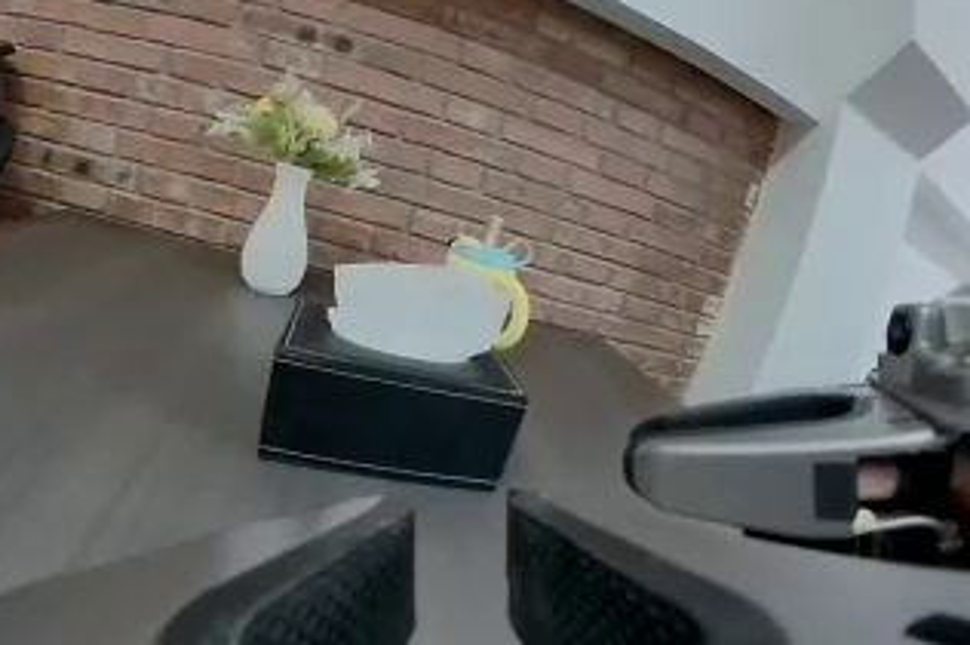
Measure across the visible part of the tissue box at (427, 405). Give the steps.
Actual size: about 20.3 cm
Endpoints: (272, 377), (520, 422)
Size in the image = sqrt((520 - 272)^2 + (422 - 377)^2) = 252 px
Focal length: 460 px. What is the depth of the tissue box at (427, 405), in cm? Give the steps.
Distance = focal length * actual size / size in the image = 460 * 20.3 / 252 = 37.1 cm
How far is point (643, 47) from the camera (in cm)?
95.0
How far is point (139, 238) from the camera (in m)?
0.76
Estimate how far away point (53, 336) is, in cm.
38.1
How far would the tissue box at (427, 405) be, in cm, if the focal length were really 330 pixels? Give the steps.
Distance = focal length * actual size / size in the image = 330 * 20.3 / 252 = 26.6 cm
